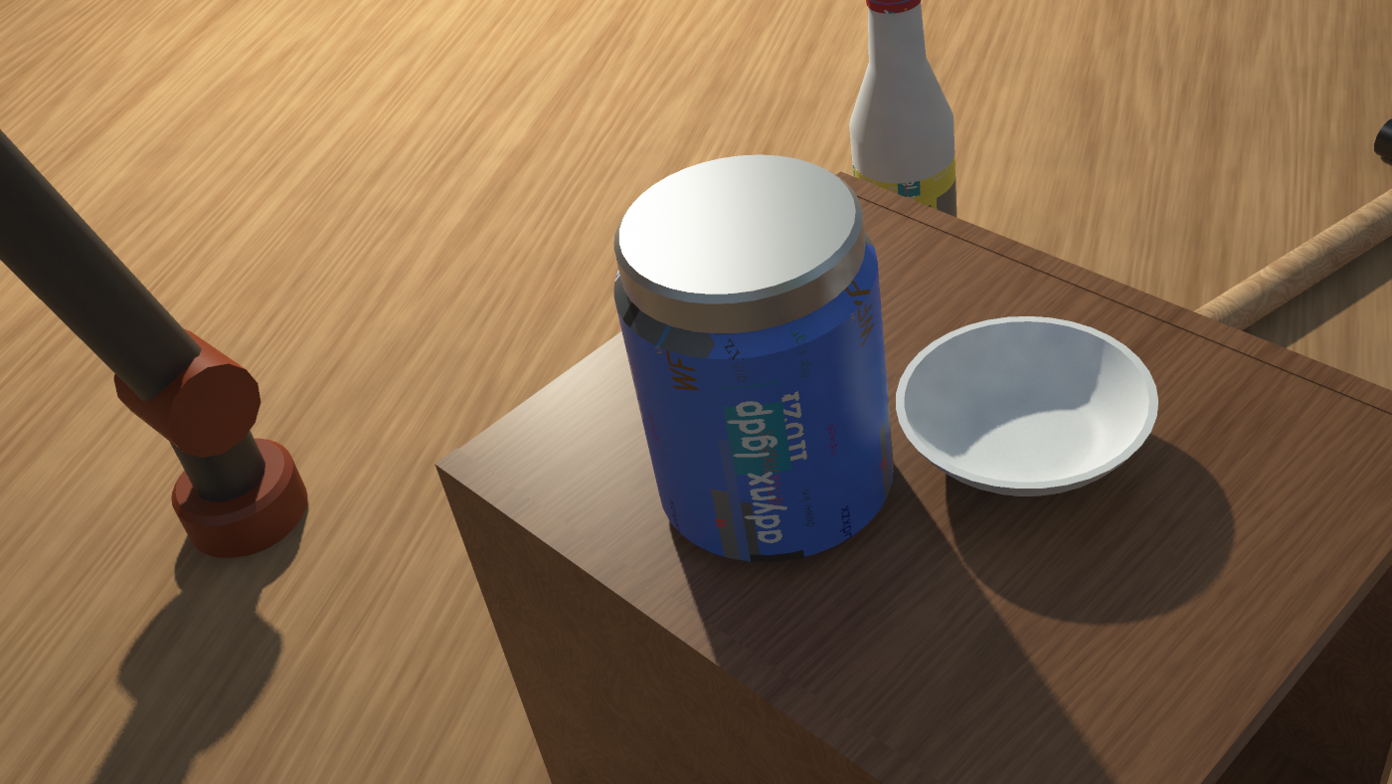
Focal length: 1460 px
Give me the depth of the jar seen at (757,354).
~426 millimeters.
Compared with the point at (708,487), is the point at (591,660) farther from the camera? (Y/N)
Y.
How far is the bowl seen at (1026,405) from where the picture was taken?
~526 millimeters.
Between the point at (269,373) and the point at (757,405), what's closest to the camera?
The point at (757,405).
